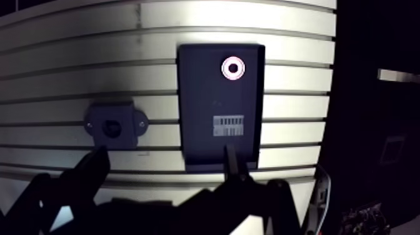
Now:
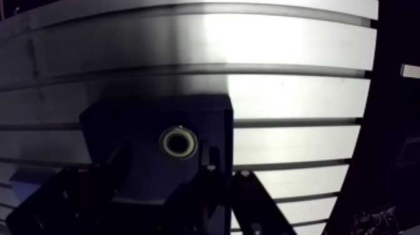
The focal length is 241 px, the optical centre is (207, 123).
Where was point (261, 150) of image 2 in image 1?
[275, 80]
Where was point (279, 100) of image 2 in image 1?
[284, 49]
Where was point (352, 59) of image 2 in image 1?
[322, 29]
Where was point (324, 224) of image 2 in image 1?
[318, 147]
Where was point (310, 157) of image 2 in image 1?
[304, 87]
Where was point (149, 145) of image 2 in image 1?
[212, 72]
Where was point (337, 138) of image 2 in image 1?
[318, 76]
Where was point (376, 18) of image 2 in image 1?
[334, 8]
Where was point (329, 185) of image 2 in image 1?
[318, 110]
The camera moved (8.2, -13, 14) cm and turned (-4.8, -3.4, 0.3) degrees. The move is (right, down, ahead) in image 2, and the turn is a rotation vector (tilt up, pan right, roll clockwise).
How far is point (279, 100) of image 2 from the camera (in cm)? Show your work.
Match in image 1: (284, 49)
Lens distortion: too large to triangulate
Depth ~ 20.3 cm
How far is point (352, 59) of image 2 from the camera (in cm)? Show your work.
Match in image 1: (322, 29)
Lens distortion: too large to triangulate
Depth ~ 18.4 cm
